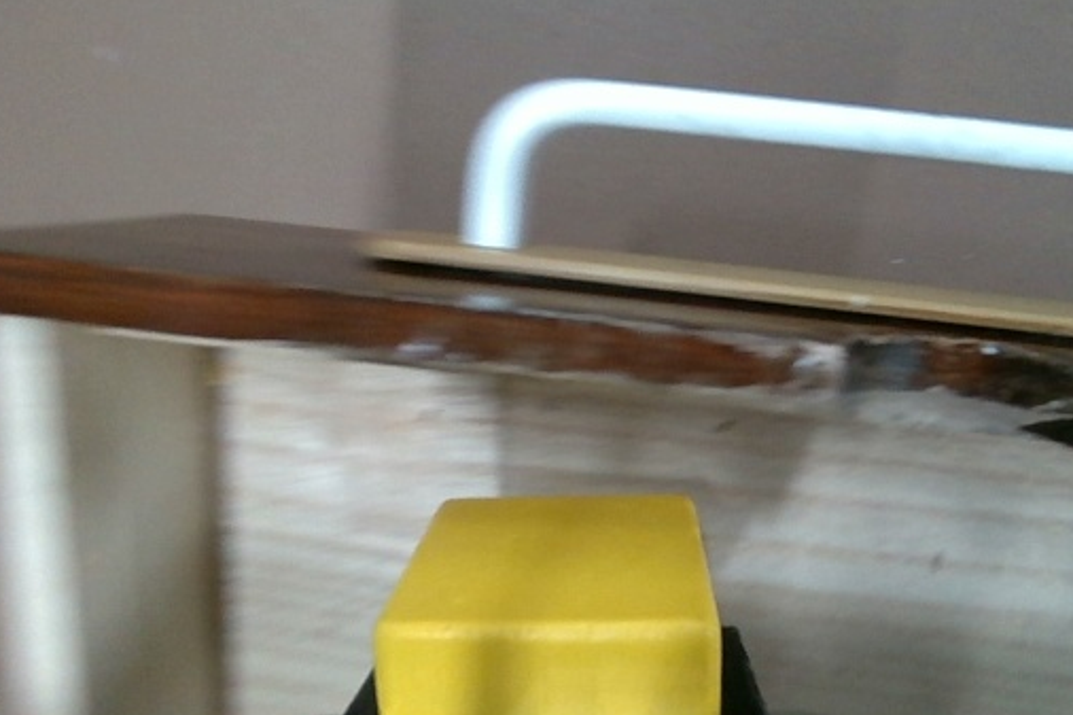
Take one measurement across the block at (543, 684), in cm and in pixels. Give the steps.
Physical span ~ 4.9 cm
Opposite edges: (376, 684), (719, 684)
Span in pixels = 719 - 376 = 343 px
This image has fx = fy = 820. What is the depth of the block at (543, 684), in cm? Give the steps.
Distance from the camera = focal length * physical span / span in pixels = 820 * 4.9 / 343 = 11.7 cm
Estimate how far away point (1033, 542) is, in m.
0.196
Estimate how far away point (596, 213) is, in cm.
29.1
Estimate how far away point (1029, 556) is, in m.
0.197
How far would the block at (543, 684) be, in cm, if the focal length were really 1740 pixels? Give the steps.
Distance from the camera = focal length * physical span / span in pixels = 1740 * 4.9 / 343 = 24.9 cm
